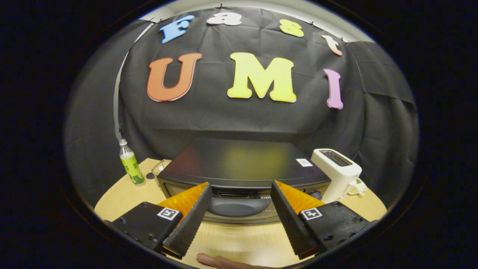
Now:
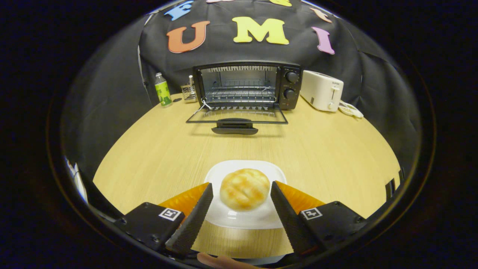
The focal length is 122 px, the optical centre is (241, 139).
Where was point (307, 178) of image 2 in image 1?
out of view
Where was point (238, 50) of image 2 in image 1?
[231, 110]
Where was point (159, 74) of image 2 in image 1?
[124, 144]
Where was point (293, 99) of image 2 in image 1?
hidden
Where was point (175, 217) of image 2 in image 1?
on the gripper
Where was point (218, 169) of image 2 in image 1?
out of view
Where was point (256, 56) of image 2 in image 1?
[254, 123]
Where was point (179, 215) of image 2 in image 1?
on the gripper
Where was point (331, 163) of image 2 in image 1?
out of view
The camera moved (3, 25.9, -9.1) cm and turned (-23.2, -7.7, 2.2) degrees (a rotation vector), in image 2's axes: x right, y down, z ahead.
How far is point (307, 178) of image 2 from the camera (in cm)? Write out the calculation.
In image 1: out of view, so can't triangulate
Depth by eye ≈ 19.5 cm
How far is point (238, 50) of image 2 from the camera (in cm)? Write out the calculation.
In image 1: (231, 110)
Lens distortion: too large to triangulate
Depth by eye ≈ 52.8 cm
